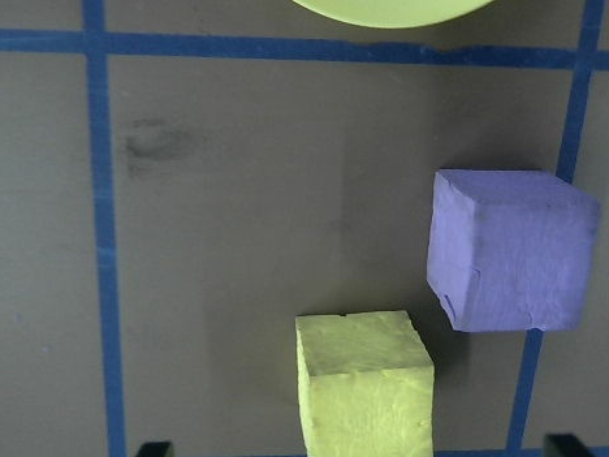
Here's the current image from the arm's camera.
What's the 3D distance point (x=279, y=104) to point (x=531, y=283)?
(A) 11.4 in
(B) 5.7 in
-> (B)
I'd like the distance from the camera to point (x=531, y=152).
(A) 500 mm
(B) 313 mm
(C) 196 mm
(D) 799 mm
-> (B)
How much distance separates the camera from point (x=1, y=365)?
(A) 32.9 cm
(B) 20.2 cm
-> (A)
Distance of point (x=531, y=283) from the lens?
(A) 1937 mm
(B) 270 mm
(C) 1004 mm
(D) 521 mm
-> (B)
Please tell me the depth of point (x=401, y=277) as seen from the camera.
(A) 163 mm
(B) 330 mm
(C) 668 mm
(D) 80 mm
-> (B)
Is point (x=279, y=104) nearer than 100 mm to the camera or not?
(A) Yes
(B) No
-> (B)
